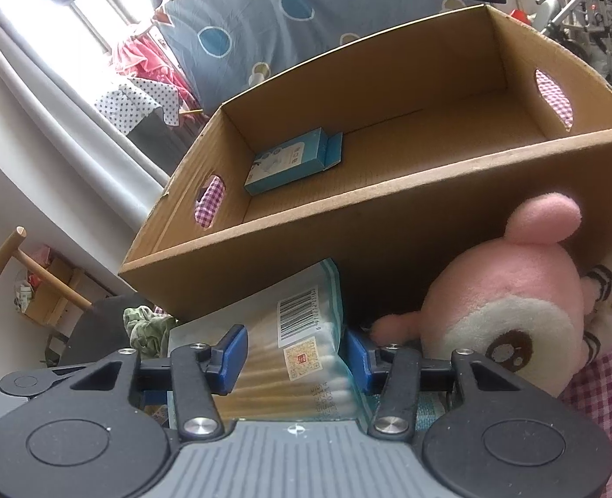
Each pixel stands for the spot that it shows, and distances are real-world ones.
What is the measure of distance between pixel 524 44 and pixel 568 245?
0.669 feet

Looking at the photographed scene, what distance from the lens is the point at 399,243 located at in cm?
16.2

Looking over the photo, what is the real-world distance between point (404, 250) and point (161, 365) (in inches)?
5.00

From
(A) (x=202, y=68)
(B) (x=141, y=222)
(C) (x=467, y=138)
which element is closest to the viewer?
(C) (x=467, y=138)

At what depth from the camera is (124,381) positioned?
0.067m

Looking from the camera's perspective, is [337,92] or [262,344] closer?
[262,344]

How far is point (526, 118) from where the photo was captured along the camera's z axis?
0.265 meters

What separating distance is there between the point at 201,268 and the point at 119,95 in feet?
4.681

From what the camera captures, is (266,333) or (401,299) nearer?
(266,333)

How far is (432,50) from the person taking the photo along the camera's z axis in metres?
0.299

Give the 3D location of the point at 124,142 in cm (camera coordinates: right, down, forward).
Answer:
(-68.7, -41.2, 106.7)

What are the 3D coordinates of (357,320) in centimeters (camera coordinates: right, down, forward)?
(3.3, 4.5, 20.6)

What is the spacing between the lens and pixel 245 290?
0.215m

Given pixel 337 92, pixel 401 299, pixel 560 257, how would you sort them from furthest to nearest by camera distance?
1. pixel 337 92
2. pixel 401 299
3. pixel 560 257

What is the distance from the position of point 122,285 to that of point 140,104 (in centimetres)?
80.5

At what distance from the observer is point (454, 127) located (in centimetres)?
31.1

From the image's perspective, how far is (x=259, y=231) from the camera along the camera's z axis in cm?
17.4

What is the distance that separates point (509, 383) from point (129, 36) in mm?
2351

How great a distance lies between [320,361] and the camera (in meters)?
0.124

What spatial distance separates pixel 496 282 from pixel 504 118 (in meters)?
0.263

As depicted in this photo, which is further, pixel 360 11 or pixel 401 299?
pixel 360 11

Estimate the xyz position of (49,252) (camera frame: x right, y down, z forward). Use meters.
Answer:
(-1.069, 0.010, 1.059)

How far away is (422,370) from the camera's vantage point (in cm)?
8.7
